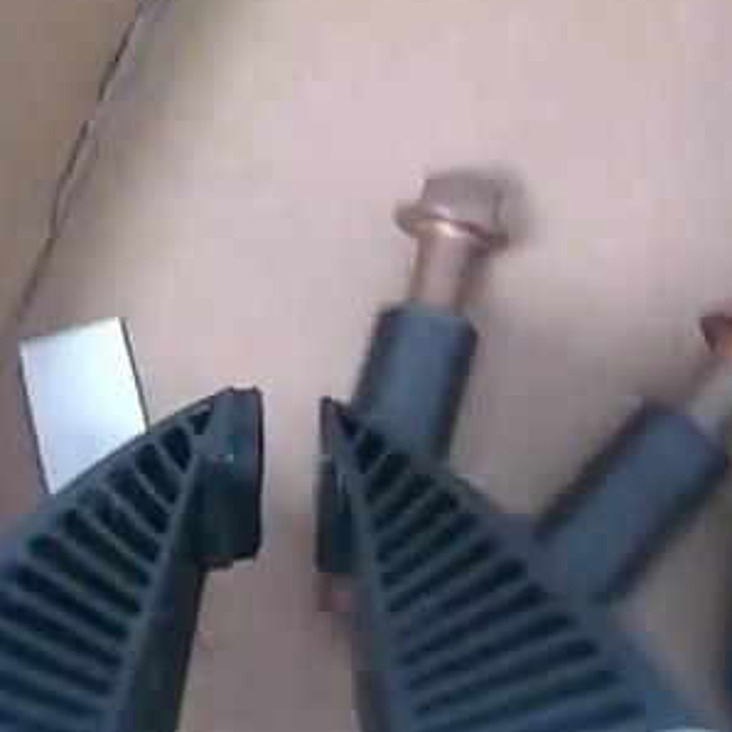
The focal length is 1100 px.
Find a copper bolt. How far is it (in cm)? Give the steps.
Pixel: (455, 219)
Edges: (451, 173), (451, 310)
Apparent size = 310 − 173 = 137 px
Real size ≈ 2.5 cm
Depth = focal length × real size / apparent size = 1100 × 2.5 / 137 = 20.1 cm
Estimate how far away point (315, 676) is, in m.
0.18
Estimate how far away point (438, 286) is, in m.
0.18
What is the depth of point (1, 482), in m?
0.18
